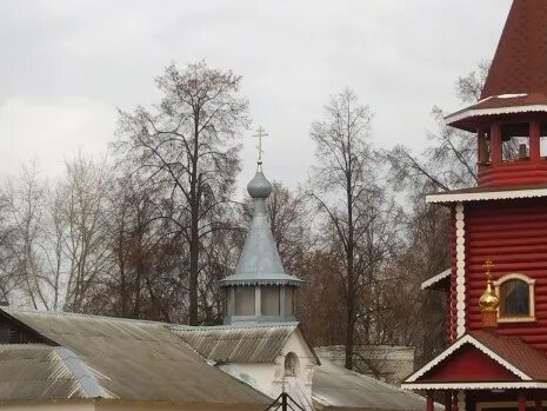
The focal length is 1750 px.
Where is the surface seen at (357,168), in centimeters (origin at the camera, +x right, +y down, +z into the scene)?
(271, -118, 5675)

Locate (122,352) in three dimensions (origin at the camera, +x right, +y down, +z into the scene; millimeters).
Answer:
(-3520, 3444, 41332)

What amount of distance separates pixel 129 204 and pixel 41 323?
1576 cm

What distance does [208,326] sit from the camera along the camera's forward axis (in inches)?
1923

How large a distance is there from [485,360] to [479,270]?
3003 mm

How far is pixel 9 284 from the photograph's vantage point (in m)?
69.4

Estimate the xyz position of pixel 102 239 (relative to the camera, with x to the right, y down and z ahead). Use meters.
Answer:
(-6.42, 1.29, 66.58)

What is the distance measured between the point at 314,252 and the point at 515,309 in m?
32.7

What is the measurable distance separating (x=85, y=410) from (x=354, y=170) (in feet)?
70.3

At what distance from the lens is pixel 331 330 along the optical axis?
66.0 meters

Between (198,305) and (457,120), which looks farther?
(198,305)

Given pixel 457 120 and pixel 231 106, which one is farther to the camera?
pixel 231 106

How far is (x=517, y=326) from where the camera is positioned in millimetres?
34080

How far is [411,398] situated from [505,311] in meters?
15.8

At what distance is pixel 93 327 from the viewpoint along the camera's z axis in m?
42.2

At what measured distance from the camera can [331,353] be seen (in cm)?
5831

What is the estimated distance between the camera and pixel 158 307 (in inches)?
2220

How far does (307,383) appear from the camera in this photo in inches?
1789

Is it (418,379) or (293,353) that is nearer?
(418,379)

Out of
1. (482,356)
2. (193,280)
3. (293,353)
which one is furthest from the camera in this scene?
(193,280)

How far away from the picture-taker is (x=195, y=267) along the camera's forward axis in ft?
179

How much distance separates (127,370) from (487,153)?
9.68 meters

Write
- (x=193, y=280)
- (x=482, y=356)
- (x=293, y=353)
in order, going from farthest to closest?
(x=193, y=280)
(x=293, y=353)
(x=482, y=356)
